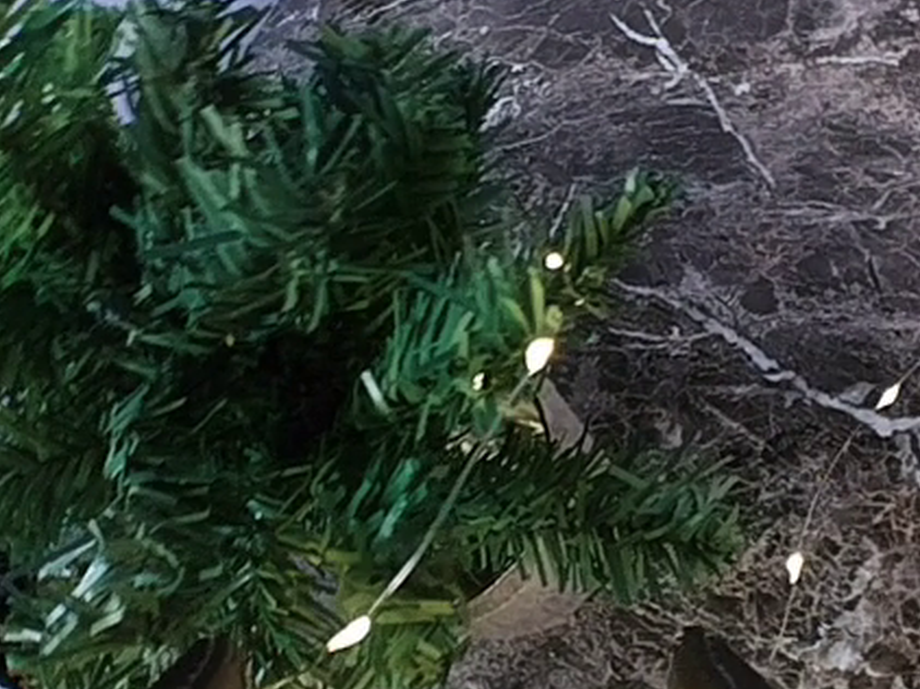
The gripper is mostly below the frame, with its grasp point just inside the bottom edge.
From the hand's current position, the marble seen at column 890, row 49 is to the right.
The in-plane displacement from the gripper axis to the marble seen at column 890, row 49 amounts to 20 centimeters right and 7 centimeters up.
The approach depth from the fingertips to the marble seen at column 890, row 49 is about 26 centimeters.
